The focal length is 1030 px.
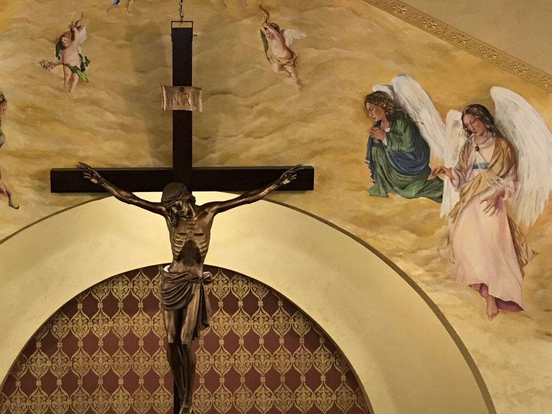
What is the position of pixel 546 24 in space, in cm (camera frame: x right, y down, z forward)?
(186, -126, 735)

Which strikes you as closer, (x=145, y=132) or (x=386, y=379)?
(x=145, y=132)

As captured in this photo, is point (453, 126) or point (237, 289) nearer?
point (453, 126)

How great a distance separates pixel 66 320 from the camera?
8.69 m

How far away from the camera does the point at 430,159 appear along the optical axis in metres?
7.16

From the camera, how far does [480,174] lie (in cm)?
717

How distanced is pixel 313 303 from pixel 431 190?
2.00 meters

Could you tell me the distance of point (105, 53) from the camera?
7.11m

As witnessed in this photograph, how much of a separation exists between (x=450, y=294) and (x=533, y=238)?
673 mm

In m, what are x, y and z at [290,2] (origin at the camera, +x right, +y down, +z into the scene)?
(0.10, -1.42, 7.25)

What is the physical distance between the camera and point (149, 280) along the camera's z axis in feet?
28.8

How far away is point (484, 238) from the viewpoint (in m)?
7.13

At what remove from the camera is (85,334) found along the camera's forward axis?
8696 mm

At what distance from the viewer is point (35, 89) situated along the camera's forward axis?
23.0 ft

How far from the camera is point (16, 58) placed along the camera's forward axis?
702 cm

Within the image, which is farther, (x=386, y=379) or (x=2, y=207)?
(x=386, y=379)

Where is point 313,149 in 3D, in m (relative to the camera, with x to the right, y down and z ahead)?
(0.25, -0.39, 7.15)

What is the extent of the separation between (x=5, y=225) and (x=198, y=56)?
1.77 m

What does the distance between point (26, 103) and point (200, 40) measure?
4.21ft

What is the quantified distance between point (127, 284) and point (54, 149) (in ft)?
6.83

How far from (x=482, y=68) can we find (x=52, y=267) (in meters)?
3.84
